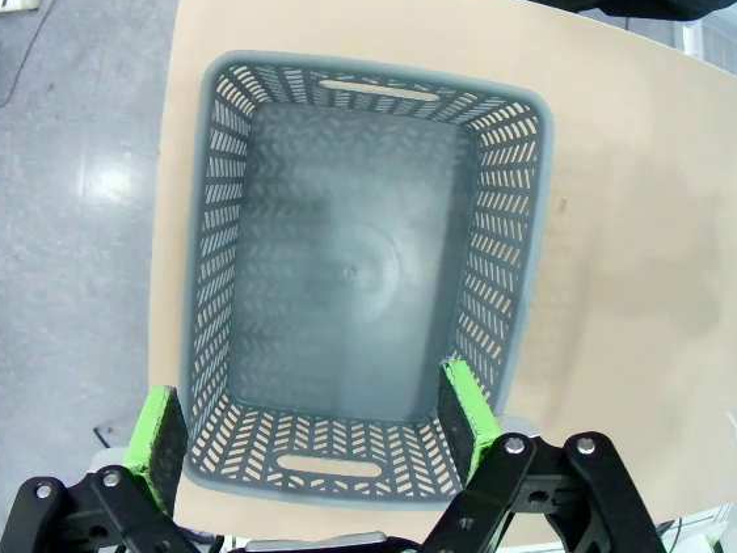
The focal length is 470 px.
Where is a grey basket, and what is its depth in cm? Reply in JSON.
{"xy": [367, 212], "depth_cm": 40.4}
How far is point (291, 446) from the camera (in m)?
0.37
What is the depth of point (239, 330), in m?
0.42
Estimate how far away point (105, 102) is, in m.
1.25
